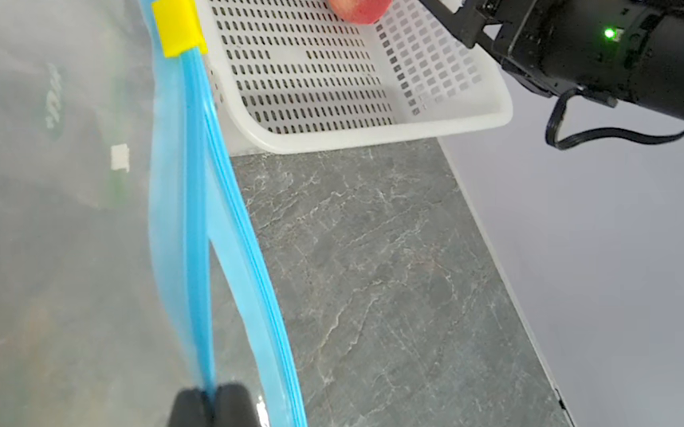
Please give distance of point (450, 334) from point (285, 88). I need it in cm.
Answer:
~26.8 cm
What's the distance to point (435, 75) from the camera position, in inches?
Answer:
The depth is 23.9 in.
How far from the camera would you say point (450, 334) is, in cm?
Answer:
Point (450, 334) sits about 57.9 cm away.
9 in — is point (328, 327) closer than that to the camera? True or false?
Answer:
false
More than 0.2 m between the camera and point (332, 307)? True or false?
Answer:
true
